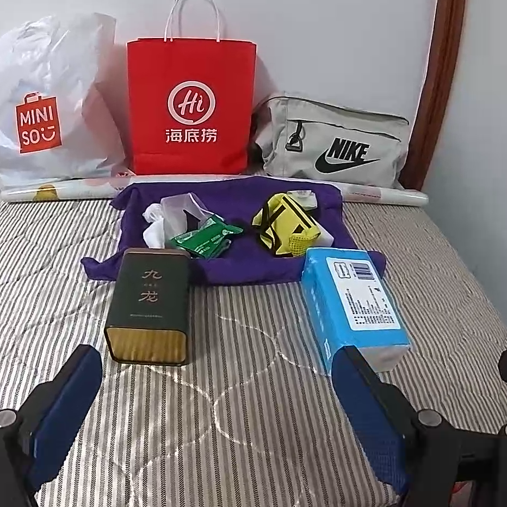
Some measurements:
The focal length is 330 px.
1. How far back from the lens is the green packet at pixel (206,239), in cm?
Roughly 46 centimeters.
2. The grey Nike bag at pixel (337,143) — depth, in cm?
Roughly 60 centimeters.
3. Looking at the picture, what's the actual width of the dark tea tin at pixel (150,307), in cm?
Roughly 8 centimeters.
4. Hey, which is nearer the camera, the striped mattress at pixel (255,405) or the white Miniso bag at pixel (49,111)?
The striped mattress.
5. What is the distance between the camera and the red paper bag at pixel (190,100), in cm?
Roughly 55 centimeters.
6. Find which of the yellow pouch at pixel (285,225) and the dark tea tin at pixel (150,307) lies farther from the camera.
The yellow pouch.
